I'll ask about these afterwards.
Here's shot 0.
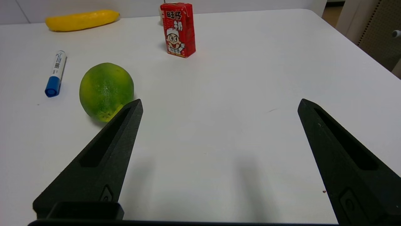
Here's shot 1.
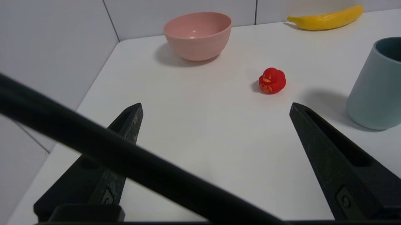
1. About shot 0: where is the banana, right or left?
left
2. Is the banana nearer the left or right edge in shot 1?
right
